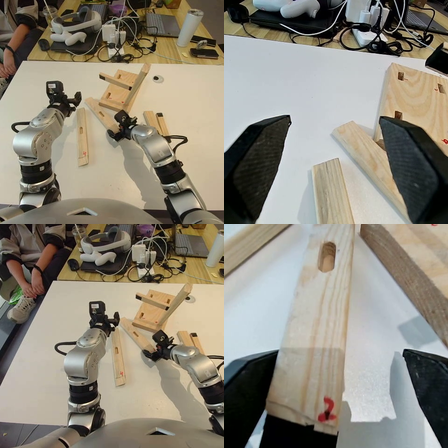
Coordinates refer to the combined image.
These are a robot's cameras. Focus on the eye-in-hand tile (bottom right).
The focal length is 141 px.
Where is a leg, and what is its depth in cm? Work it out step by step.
Position in the image: (317, 331)
Edges: (287, 320), (347, 329)
Span in the image = √((347 - 287)² + (329 - 320)²) = 61 px
True span ≈ 3.3 cm
Depth = focal length · true span / span in the image = 141 · 3.3 / 61 = 7.6 cm
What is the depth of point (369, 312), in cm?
11.2
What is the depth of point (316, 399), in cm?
6.3
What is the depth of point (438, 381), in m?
0.07
